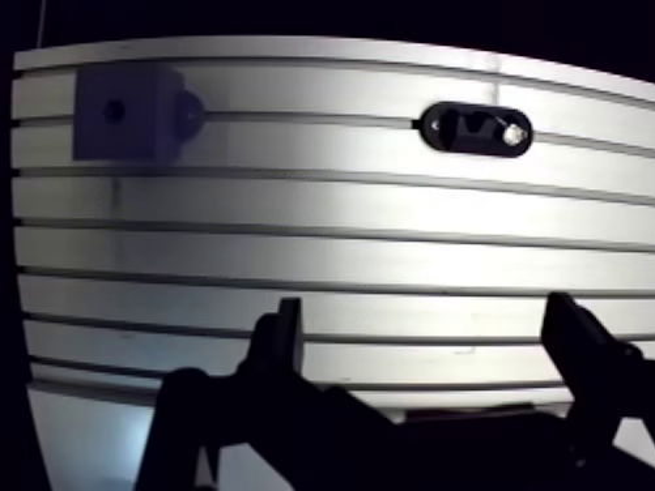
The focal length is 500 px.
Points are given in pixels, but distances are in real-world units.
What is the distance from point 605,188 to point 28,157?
0.573 metres

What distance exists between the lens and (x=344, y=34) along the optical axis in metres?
0.415

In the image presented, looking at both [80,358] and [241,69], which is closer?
[241,69]

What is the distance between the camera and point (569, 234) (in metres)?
0.448

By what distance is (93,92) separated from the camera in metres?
0.353

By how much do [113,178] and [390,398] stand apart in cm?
34.1

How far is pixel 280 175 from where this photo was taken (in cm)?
44.2

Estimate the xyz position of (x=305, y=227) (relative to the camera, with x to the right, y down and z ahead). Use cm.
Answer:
(-2.0, -1.6, 45.0)

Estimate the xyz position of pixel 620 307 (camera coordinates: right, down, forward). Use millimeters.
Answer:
(309, 65, 463)

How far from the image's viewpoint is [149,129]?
0.359m

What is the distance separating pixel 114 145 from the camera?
361mm

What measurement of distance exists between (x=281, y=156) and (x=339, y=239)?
9.0 cm

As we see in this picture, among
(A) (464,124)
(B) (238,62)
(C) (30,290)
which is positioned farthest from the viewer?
(C) (30,290)

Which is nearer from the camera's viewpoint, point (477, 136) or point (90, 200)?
point (477, 136)

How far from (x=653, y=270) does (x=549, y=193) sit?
15.7 cm

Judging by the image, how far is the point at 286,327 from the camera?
143mm

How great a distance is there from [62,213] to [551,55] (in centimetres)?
49.3

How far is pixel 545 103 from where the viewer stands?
0.424m

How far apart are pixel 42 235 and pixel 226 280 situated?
19.7cm

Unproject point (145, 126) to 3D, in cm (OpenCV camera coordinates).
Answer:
(-13.9, -9.1, 35.8)

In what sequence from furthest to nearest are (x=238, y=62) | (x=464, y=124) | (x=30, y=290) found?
1. (x=30, y=290)
2. (x=238, y=62)
3. (x=464, y=124)

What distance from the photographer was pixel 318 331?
0.464m

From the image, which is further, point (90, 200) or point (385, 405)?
point (385, 405)
